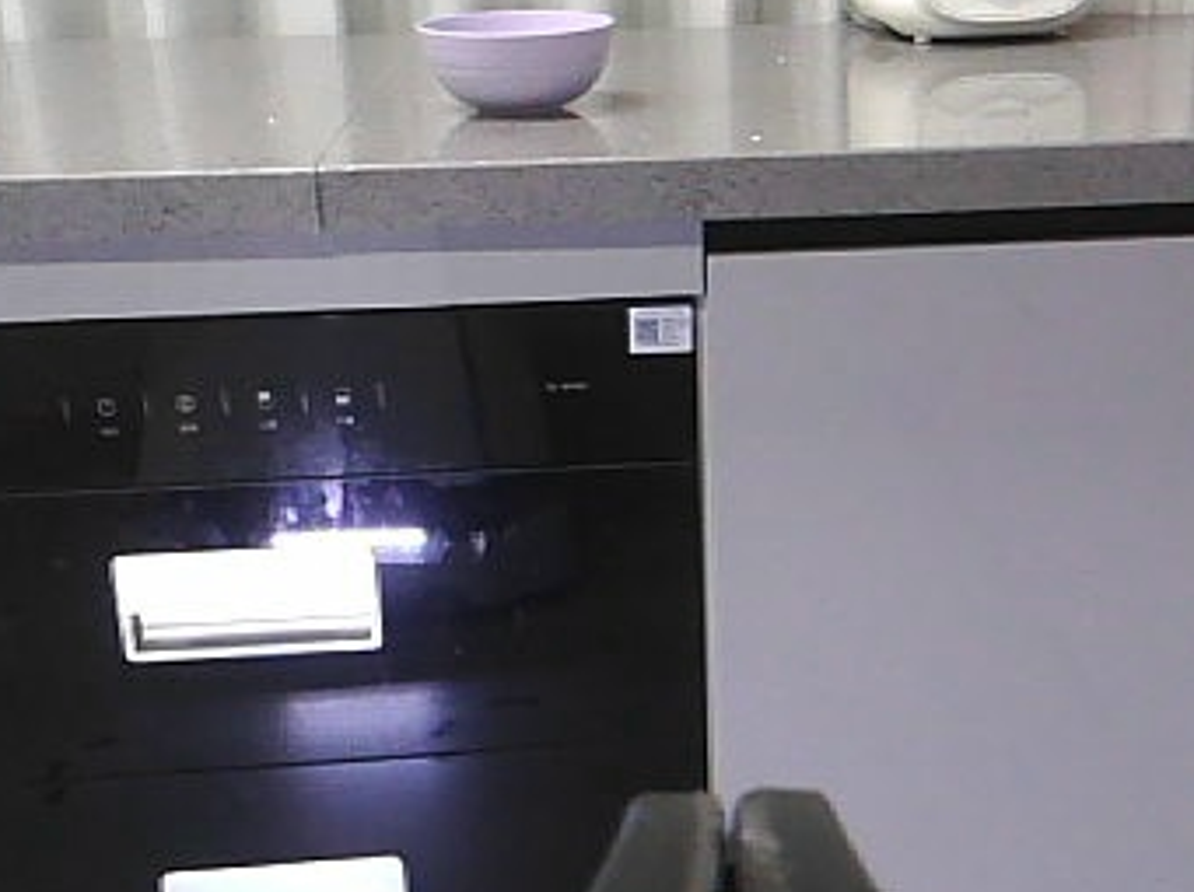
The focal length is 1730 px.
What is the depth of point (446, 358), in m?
1.071
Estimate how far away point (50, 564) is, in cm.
109.6
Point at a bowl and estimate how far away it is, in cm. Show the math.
Location: (505, 61)
Endpoints: (428, 62), (604, 62)
Span in the image = 604 - 428 = 176 px
Actual span ~ 11.4 cm
Distance from the camera = focal length * actual span / span in the image = 1730 * 11.4 / 176 = 112.1 cm
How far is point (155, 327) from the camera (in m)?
1.046
